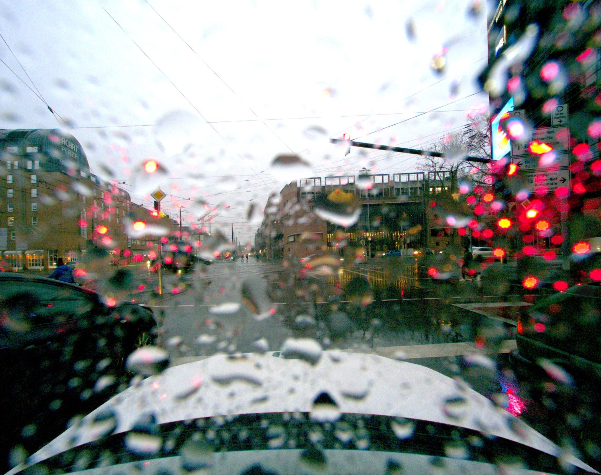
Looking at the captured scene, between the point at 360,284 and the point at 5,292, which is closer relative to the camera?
the point at 5,292

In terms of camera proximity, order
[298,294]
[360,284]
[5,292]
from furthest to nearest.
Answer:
[360,284], [298,294], [5,292]

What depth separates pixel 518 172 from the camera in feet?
41.4

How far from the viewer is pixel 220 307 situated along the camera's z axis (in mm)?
7285

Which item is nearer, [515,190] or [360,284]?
[515,190]

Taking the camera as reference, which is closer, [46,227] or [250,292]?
[250,292]

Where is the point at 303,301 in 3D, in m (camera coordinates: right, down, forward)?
(0.09, 1.98, 8.21)

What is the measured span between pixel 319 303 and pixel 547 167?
12.3 meters

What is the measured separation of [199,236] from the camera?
11023mm

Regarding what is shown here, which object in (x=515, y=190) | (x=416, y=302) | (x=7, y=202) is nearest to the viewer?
(x=416, y=302)

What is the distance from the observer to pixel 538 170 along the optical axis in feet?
40.9

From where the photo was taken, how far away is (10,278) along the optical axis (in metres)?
2.02

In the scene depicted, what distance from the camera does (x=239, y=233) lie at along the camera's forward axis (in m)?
57.4

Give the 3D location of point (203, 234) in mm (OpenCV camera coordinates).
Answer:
(-4171, -104, 11211)

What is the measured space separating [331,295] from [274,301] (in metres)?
2.04

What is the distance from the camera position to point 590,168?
38.3ft

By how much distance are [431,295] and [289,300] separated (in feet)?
15.7

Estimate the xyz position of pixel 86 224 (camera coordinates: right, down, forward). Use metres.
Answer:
(-49.34, -2.82, 59.45)

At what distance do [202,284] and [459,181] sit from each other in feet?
45.9

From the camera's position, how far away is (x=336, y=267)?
1088 inches

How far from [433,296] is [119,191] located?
1184 centimetres

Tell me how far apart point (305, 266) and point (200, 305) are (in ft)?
70.3

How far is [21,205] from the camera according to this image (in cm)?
5069
